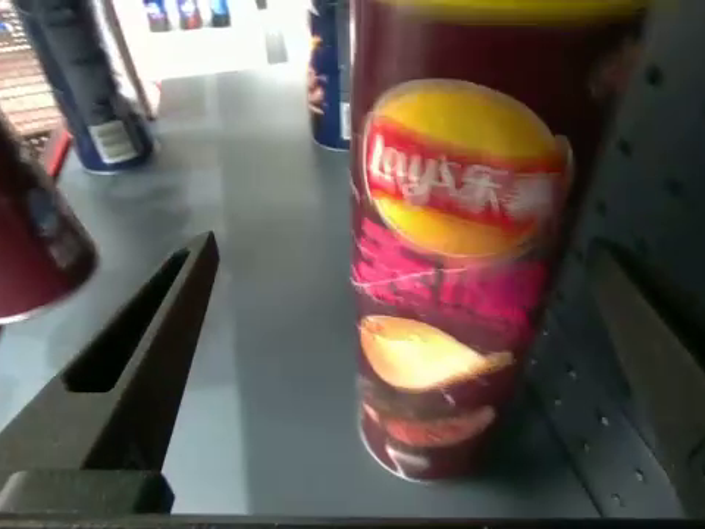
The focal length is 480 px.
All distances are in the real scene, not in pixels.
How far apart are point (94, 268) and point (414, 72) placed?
21.4 cm

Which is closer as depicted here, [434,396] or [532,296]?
[532,296]

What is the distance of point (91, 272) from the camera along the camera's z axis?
247 millimetres

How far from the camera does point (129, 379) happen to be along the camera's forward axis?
7.9 centimetres

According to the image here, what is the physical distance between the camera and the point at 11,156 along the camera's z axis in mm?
201

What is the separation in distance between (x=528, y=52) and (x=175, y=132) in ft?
1.472

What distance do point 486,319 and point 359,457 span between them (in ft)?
0.452

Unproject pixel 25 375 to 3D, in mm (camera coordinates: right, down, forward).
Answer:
(-185, 63, 278)

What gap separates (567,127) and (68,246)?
0.224 meters

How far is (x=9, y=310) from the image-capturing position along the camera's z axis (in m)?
0.221

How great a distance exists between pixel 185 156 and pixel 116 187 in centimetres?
6.6

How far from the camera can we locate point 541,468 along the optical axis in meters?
0.234

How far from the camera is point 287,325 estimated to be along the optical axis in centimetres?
30.7

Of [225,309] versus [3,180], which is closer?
[3,180]

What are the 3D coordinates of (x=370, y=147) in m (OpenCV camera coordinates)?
(0.005, -0.028, 0.116)

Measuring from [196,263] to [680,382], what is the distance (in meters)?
0.099

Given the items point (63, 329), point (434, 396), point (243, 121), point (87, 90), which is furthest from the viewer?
point (243, 121)

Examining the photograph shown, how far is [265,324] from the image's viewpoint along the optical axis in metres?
0.307

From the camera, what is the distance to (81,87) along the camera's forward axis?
0.368 m

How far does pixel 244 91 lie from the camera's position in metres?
0.541

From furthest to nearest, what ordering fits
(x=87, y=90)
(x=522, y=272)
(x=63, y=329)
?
1. (x=87, y=90)
2. (x=63, y=329)
3. (x=522, y=272)

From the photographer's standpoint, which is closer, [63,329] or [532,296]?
[532,296]

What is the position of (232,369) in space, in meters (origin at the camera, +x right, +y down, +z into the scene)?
(-0.070, 0.062, 0.285)
